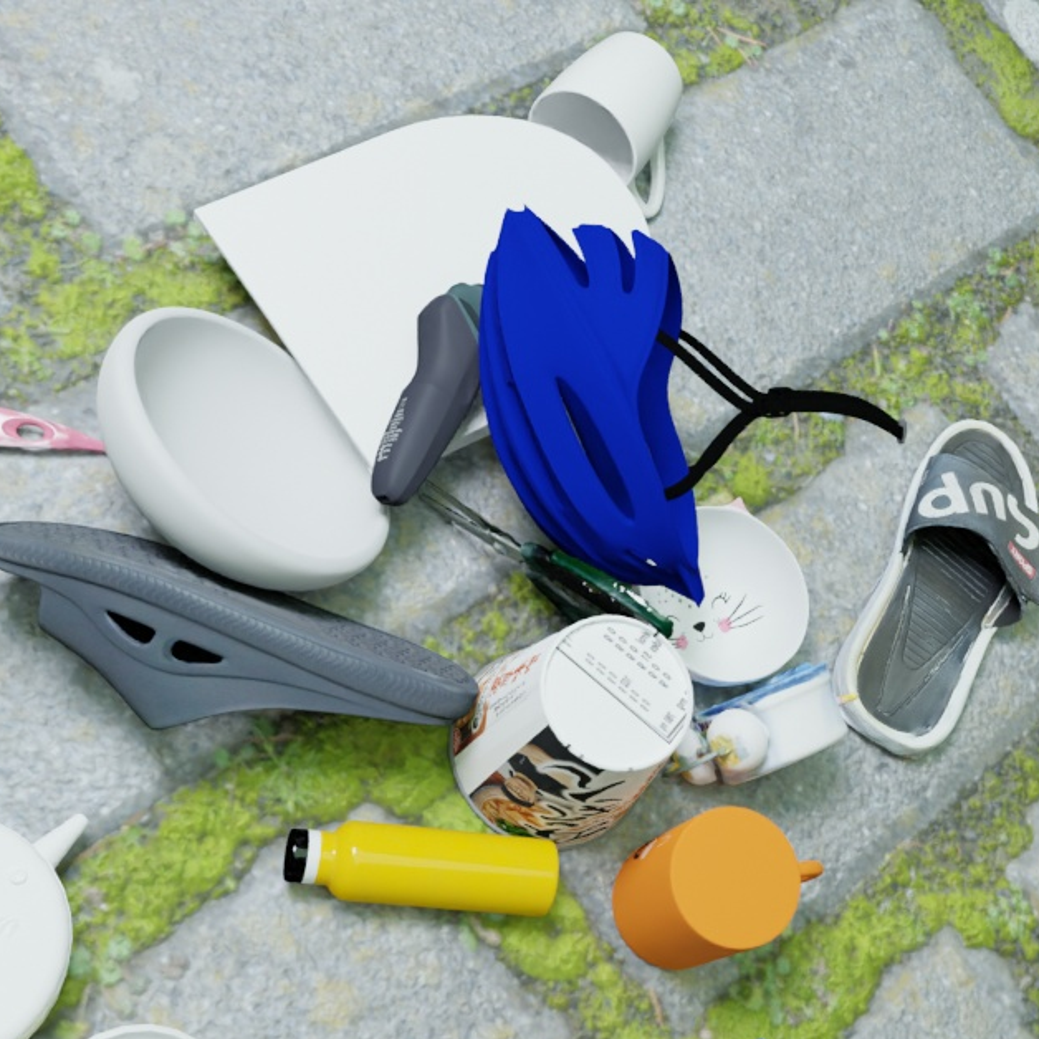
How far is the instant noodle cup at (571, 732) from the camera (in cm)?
85.1
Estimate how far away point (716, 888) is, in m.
0.830
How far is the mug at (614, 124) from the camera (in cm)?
103.7
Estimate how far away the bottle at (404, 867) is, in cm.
82.9
